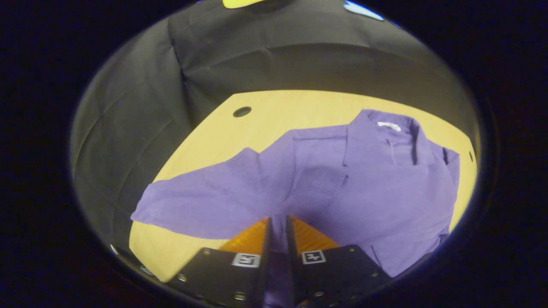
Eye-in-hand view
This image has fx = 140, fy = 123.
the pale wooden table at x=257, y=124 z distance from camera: 0.297 metres
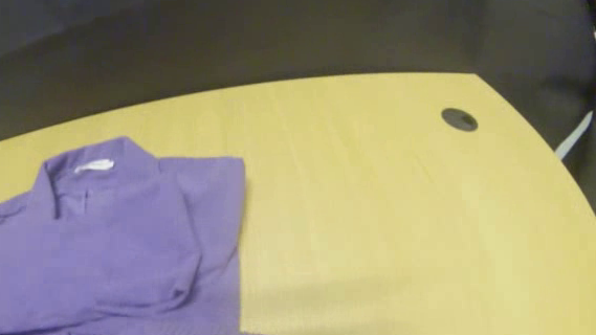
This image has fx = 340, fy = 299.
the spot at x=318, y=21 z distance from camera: 0.463 metres
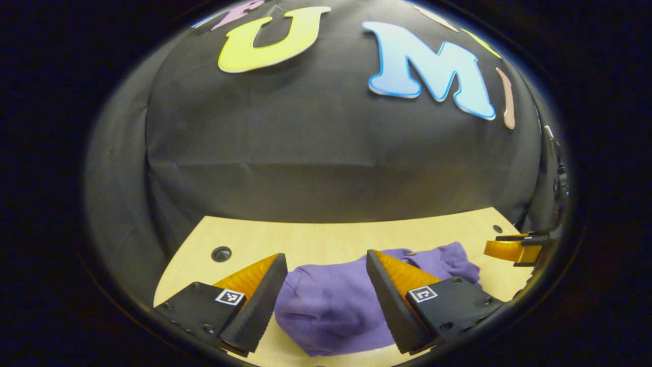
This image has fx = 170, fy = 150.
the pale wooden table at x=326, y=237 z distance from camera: 0.391 metres
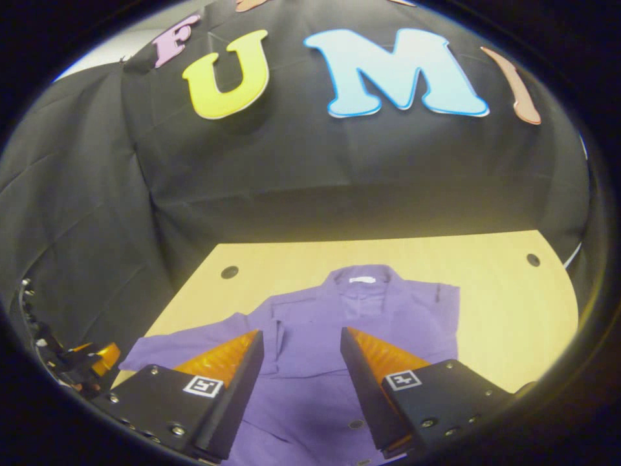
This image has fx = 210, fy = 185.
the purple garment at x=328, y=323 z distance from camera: 0.319 metres
